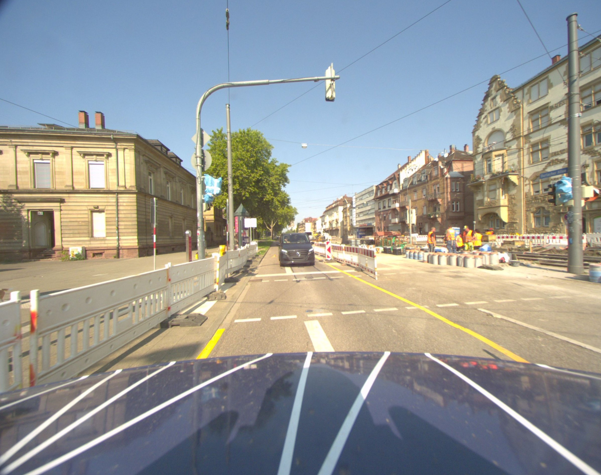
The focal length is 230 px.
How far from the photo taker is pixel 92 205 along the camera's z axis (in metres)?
18.6

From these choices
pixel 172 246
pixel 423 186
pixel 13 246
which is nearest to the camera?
pixel 13 246

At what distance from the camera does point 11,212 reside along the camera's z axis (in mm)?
18146

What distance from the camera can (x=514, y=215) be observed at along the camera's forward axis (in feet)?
88.0

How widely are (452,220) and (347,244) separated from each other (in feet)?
70.8

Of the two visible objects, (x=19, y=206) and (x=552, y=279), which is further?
(x=19, y=206)

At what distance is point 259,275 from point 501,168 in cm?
3434

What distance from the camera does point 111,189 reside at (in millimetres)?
18872

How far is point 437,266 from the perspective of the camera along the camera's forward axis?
10617 millimetres

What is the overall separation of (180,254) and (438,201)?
40.6 m

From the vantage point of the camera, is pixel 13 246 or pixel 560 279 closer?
pixel 560 279

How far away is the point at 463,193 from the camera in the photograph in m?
38.1

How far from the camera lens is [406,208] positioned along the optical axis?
50.8 m

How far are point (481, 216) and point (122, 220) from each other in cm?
4073

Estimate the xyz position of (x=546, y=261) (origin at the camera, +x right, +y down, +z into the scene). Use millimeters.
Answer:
(14125, 1364, 12386)

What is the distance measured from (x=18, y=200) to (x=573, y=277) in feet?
105

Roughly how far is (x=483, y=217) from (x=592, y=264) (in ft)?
75.3

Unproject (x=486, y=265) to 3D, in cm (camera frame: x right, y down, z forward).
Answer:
(791, 119, 930)

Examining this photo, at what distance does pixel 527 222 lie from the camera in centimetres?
2563

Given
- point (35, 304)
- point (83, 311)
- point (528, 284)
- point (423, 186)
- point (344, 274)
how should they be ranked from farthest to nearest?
1. point (423, 186)
2. point (344, 274)
3. point (528, 284)
4. point (35, 304)
5. point (83, 311)

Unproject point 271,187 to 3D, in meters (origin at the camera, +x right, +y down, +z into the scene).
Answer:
(-3.87, -7.02, 32.25)

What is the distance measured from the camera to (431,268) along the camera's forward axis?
34.3ft

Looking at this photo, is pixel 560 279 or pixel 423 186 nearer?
pixel 560 279
